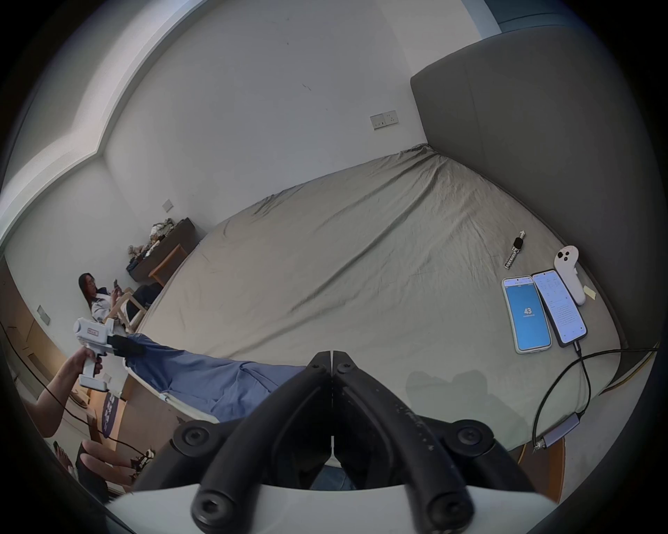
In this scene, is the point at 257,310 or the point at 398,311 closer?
the point at 398,311

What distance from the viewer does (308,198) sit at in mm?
1054

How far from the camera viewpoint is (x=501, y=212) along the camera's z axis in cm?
41.3

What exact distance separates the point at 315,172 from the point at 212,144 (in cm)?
88.8

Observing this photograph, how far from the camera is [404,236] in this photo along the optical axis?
501 millimetres

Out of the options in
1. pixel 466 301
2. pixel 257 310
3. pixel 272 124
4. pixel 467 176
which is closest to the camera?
pixel 466 301

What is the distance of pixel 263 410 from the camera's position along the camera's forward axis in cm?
5.4

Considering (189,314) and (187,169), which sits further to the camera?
(187,169)

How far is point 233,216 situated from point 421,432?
1.867m

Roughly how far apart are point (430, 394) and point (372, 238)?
16.34 inches

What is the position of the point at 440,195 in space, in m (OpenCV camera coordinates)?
(0.362, -0.244, 0.583)

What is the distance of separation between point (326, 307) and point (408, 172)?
29.84 inches

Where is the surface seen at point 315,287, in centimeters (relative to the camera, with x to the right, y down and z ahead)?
(-4.7, 5.0, 48.8)

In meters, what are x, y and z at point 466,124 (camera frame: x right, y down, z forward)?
(0.495, -0.537, 0.500)

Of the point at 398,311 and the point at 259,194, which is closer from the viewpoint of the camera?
the point at 398,311

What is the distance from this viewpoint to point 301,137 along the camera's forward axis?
116.6 cm

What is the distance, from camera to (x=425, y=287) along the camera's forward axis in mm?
361

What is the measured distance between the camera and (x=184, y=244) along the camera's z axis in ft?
5.240

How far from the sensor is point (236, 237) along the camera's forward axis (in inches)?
42.48

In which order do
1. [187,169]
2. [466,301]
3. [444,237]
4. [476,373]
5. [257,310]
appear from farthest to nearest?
[187,169], [257,310], [444,237], [466,301], [476,373]

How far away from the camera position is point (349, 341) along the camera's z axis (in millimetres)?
343

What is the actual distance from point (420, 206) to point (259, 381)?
0.642 meters

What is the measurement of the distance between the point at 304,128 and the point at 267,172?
440 millimetres
